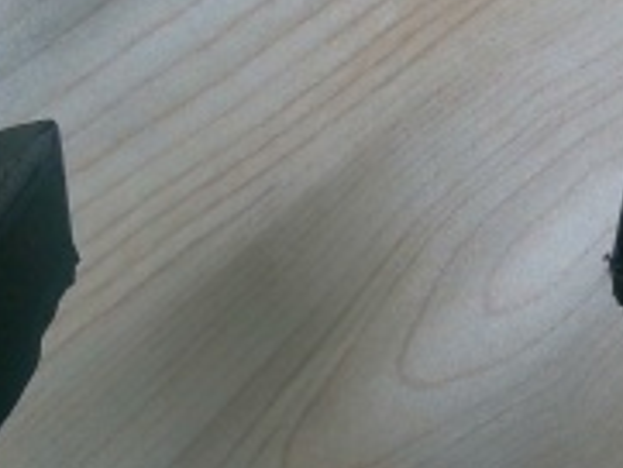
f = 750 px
[request] From where this photo was taken, how far away is the point at (418, 77) (millimeters)? Number only.
[reply] 146
[request] how far is the point at (552, 163) from the point at (607, 407) in real life
Report lengths in millimeters. Number only.
[reply] 49
[request] Need depth of the point at (607, 407) from the camera. Report lengths in millimeters. Number only.
[reply] 150
